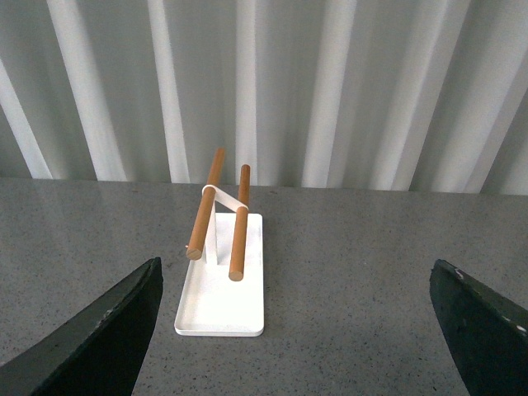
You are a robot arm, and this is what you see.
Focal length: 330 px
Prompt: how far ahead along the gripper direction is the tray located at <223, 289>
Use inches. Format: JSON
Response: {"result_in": 10.0}

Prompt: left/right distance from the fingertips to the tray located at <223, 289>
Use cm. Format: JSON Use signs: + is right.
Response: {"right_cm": -6.4}

